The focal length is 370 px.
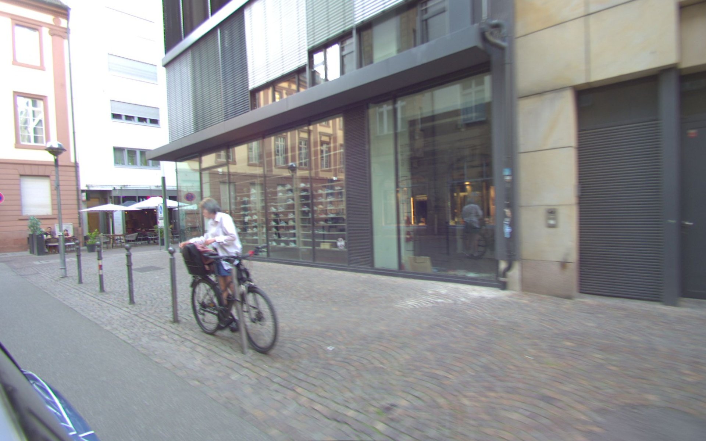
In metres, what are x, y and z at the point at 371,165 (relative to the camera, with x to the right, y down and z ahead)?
(0.55, -1.17, 8.19)

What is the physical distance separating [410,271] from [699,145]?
187 inches

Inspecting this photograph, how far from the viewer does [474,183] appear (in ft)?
37.7

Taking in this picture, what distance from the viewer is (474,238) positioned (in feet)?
37.6

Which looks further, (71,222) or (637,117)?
(71,222)

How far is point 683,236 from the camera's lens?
189 inches

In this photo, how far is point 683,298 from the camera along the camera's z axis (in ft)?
15.8

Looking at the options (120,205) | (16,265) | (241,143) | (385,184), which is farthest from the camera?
(120,205)

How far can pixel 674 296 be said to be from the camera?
4.86 metres

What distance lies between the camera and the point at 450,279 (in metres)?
6.73

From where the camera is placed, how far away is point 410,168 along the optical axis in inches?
324

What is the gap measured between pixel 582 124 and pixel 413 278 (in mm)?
3866

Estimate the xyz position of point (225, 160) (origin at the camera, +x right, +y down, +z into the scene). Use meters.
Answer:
(-4.09, -1.92, 12.29)

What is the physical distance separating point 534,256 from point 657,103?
2594 millimetres

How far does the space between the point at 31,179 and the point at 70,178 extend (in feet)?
5.73

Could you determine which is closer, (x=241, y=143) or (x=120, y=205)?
(x=241, y=143)

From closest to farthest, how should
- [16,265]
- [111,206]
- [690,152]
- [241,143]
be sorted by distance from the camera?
1. [690,152]
2. [241,143]
3. [16,265]
4. [111,206]

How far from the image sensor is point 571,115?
545cm

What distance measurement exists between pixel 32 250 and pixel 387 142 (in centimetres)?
1980

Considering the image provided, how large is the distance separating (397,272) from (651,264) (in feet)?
13.5

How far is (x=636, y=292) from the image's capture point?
523 centimetres

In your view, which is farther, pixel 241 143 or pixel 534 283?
pixel 241 143

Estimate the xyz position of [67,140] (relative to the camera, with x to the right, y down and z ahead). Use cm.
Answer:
(-1637, -446, 2142)
